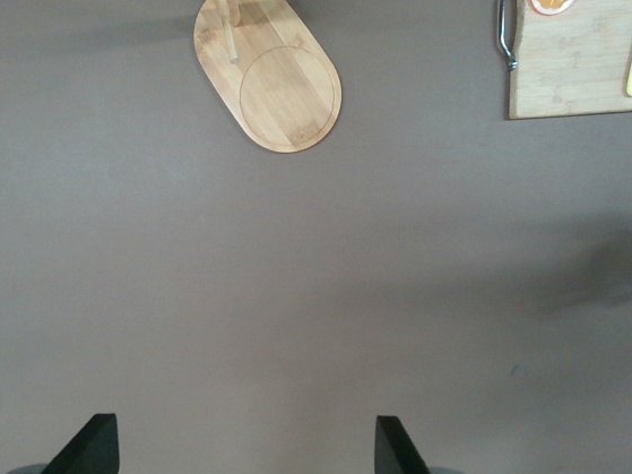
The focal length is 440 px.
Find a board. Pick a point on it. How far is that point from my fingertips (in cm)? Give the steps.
Where the fingertips would meet: at (246, 441), depth ≈ 16.4 cm
Board: at (278, 86), depth ≈ 54.9 cm
Ahead = object depth - fingertip depth = 54.9 - 16.4 = 38.5 cm
Right of the fingertips ≈ 1.6 cm
Down from the fingertips ≈ -29.9 cm
Total distance = √(ahead² + right² + down²) = √(38.5² + 1.6² + (-29.9)²) = 48.8 cm
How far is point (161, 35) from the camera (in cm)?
54.8
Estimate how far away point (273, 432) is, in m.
0.658
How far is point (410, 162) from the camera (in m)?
0.576
